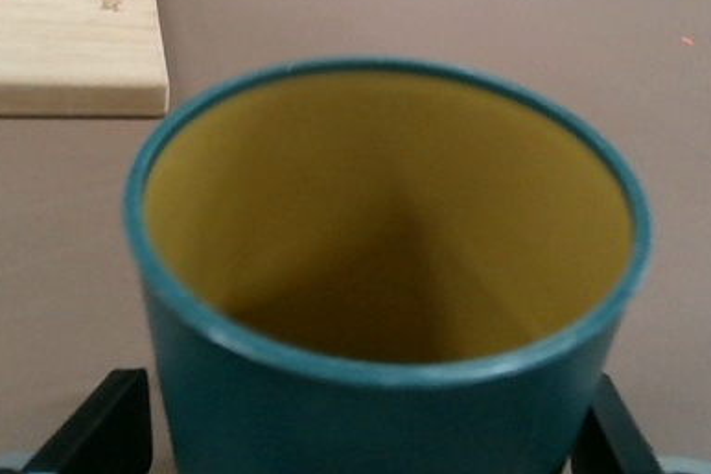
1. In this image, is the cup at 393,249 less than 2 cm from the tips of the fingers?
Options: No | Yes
No
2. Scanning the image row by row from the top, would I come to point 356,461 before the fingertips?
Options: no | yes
no
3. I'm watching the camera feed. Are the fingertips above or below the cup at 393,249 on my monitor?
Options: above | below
below
